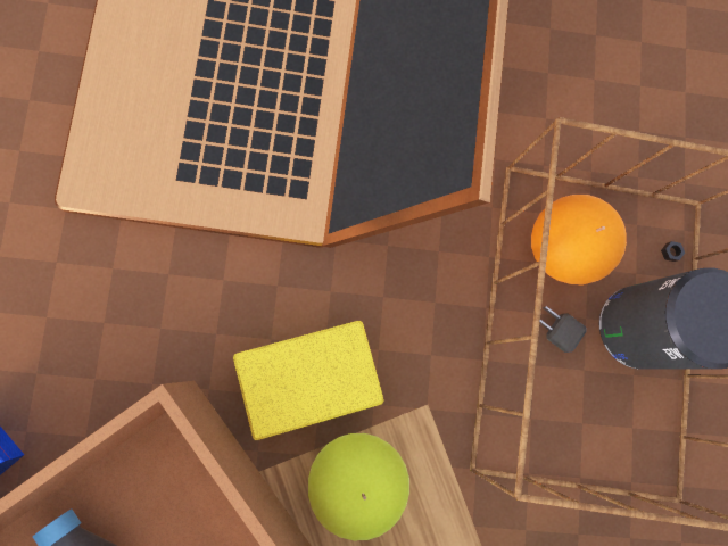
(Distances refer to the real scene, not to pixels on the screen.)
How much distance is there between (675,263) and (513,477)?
24.6 centimetres

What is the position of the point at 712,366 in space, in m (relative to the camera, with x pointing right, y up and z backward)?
(0.250, -0.067, -0.443)

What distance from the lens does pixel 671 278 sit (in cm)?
46.9

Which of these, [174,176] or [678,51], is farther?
[678,51]

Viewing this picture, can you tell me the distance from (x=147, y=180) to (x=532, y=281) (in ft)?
1.132

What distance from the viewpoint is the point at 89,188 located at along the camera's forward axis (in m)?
0.513

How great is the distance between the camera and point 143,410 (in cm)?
38.8

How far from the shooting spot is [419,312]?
537mm

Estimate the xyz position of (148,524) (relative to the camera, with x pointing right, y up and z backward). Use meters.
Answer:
(-0.170, -0.198, -0.486)

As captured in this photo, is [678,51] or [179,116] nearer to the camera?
[179,116]

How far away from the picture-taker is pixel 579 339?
1.746ft

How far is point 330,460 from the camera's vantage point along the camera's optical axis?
454mm

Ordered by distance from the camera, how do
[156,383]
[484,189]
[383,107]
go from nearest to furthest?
[484,189] < [383,107] < [156,383]

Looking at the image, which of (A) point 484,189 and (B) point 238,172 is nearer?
(A) point 484,189

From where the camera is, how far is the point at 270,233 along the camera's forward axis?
52.2cm

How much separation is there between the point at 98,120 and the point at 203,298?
0.575 ft

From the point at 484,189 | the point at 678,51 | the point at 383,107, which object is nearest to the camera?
the point at 484,189

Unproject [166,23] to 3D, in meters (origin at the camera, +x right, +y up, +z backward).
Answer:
(-0.173, 0.219, -0.542)

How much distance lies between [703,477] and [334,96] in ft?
1.525

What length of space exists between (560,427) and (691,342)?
0.140 m

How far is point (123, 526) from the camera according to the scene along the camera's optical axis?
19.06 inches

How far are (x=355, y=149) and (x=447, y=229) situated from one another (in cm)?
11.3

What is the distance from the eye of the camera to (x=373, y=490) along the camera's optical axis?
44.1 cm
